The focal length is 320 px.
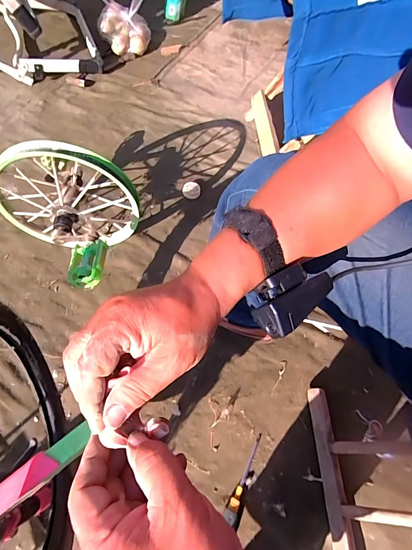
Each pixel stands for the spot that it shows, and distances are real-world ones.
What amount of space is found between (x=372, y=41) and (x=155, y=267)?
0.612 meters

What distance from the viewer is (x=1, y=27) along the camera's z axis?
1170 mm

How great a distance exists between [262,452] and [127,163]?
85.8cm

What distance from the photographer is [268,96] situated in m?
1.069

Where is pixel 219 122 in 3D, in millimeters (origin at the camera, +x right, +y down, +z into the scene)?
(36, -531, 1125)

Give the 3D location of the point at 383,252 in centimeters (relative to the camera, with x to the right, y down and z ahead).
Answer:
(17.9, -2.4, 36.2)

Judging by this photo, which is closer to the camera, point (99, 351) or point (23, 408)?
point (99, 351)

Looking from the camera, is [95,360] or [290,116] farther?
[290,116]

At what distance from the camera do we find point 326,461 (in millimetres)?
675

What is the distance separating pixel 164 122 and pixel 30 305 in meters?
0.742

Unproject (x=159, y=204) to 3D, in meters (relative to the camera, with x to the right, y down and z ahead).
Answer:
(-0.144, -0.210, 0.946)

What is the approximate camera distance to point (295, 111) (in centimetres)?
69.6

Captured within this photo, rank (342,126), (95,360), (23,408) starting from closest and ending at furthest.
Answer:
(95,360), (342,126), (23,408)

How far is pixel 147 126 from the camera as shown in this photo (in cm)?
105.6

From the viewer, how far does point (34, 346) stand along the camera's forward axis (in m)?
0.518

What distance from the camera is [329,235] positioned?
297 mm

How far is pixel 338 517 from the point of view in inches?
24.33

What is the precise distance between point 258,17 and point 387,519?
1.256 meters

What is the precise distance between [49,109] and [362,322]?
3.735 ft

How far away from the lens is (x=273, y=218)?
0.906 ft

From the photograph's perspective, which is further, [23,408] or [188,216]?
[188,216]

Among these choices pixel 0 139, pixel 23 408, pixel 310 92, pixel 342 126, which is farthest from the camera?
pixel 0 139

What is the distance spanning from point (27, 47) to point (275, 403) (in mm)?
1529
